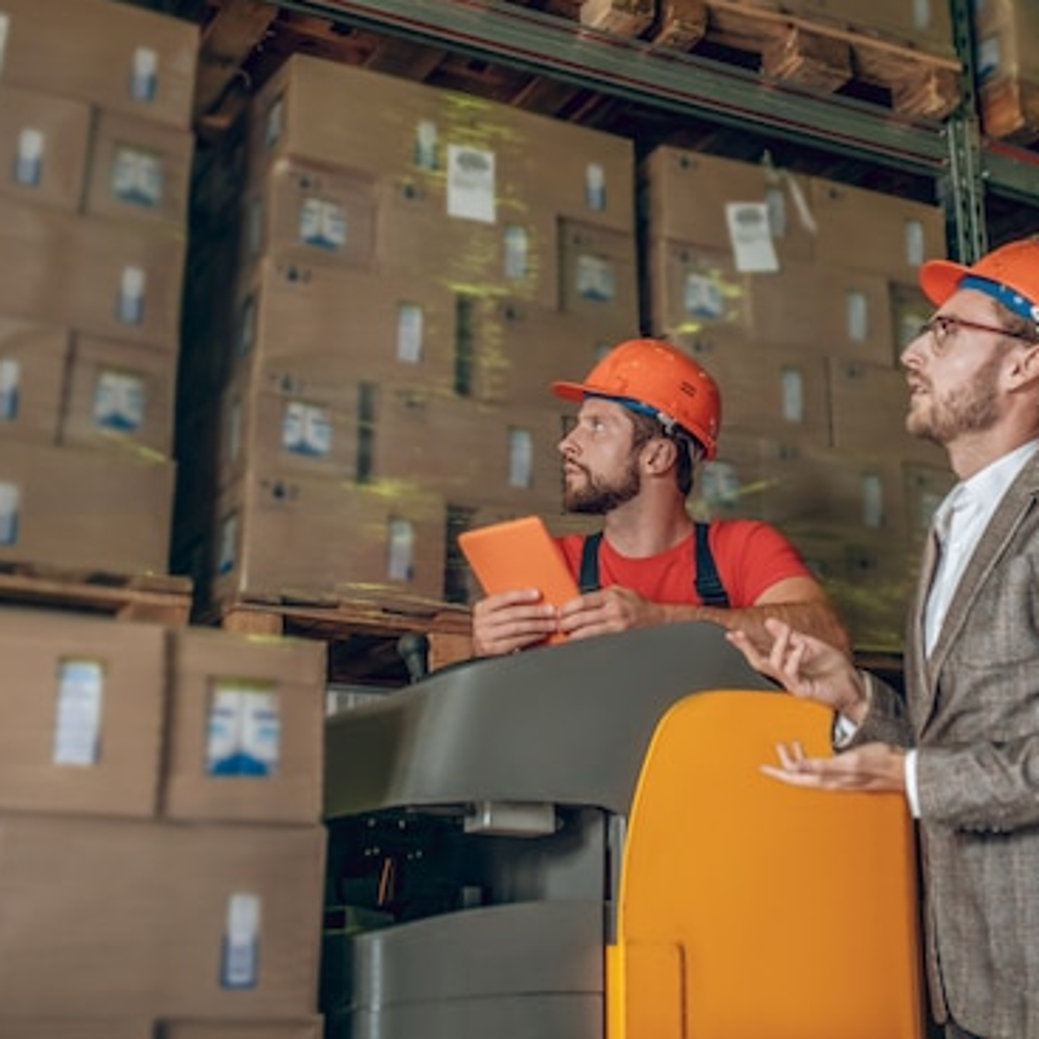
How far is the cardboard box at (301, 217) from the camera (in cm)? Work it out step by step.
Opposite edges: (244, 210), (377, 210)
True span ≈ 31.5 cm
Span in pixels = 377 - 244 = 133 px
Focal length ≈ 1610 px
Distance = focal length · true span / span in pixels = 1610 · 31.5 / 133 = 381.3 cm
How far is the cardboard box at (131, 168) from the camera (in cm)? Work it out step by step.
Opposite edges: (146, 120), (134, 222)
True span ≈ 22.7 cm
Span in pixels = √((146 - 134)² + (222 - 120)²) = 103 px
Distance = focal length · true span / span in pixels = 1610 · 22.7 / 103 = 354.8 cm
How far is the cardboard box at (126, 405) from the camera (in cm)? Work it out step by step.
Opposite edges: (67, 388), (174, 405)
True span ≈ 22.8 cm
Span in pixels = √((174 - 67)² + (405 - 388)²) = 108 px
Distance = focal length · true span / span in pixels = 1610 · 22.8 / 108 = 339.9 cm
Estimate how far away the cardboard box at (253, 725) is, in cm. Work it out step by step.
Opposite edges: (243, 634), (243, 821)
True span ≈ 32.7 cm
Span in pixels = 821 - 634 = 187 px
Distance = focal length · true span / span in pixels = 1610 · 32.7 / 187 = 281.5 cm
